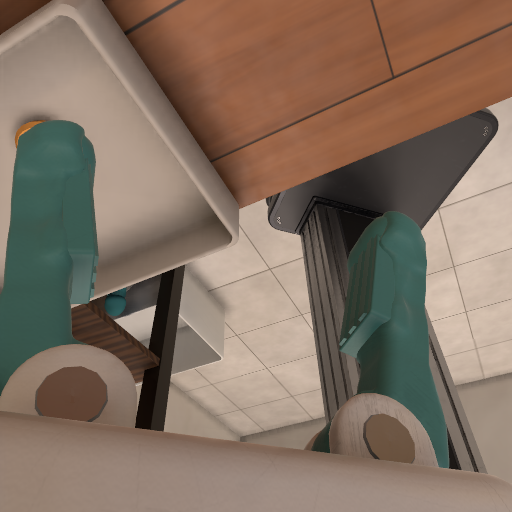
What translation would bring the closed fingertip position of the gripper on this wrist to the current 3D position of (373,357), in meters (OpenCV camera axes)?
(0.031, 0.037, -0.026)

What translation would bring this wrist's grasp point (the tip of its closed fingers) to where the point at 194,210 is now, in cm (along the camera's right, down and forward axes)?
(-5.3, -2.9, 30.5)

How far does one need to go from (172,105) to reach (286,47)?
10.0 cm

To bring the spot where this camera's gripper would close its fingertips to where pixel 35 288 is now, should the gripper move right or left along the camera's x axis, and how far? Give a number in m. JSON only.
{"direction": "left", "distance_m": 0.031}

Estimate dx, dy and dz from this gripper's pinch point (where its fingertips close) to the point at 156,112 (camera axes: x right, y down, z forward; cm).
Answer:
(-6.6, -8.8, 19.7)

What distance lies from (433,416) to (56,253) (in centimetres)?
7.5

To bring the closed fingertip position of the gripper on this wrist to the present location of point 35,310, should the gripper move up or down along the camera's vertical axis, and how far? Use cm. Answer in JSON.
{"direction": "down", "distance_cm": 2.4}

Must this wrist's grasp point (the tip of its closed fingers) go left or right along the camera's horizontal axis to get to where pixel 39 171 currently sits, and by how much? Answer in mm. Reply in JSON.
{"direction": "left", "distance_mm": 39}

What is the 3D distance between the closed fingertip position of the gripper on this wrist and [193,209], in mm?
310

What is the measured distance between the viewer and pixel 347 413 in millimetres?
75

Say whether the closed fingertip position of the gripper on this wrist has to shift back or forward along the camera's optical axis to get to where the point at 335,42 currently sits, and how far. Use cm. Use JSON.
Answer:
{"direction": "forward", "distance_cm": 20.5}

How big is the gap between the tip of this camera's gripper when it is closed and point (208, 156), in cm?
28.2

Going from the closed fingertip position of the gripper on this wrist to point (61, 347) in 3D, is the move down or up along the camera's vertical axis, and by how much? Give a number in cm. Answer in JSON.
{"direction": "down", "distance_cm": 2.9}

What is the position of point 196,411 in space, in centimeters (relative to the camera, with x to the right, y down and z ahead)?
(-30.3, 79.2, 227.1)

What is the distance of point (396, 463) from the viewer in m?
0.056

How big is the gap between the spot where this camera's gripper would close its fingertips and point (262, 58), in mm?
251

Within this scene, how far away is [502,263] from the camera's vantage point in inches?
63.96

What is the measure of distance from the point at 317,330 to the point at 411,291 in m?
0.831

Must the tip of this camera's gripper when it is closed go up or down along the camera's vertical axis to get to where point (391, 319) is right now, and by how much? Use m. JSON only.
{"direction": "down", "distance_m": 0.029}

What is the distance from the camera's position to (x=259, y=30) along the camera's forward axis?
321 mm
